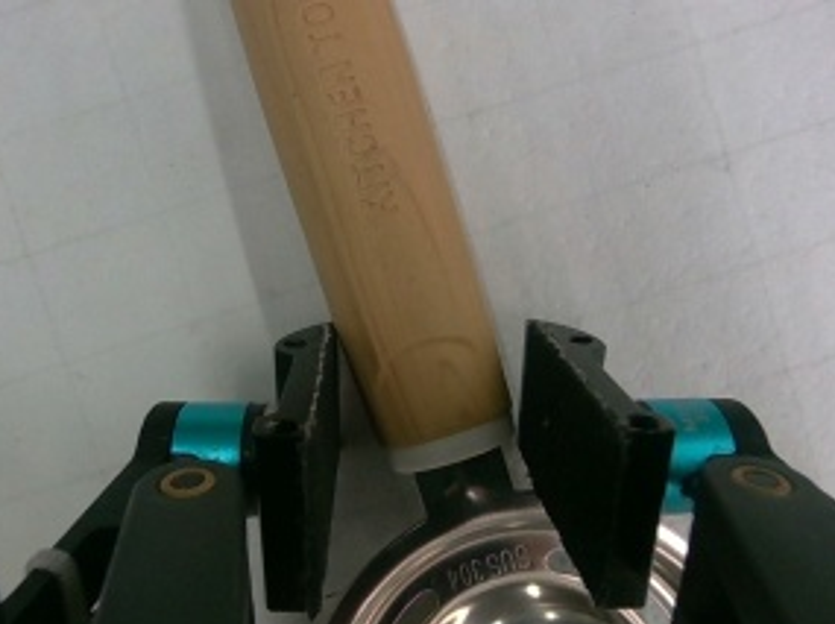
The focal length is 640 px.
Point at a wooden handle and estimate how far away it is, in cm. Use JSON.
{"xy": [326, 45], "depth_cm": 8.1}
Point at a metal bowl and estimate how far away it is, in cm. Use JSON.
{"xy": [467, 622], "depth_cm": 9.1}
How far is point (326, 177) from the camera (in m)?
0.083
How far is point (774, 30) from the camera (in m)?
0.109
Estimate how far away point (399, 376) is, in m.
0.084
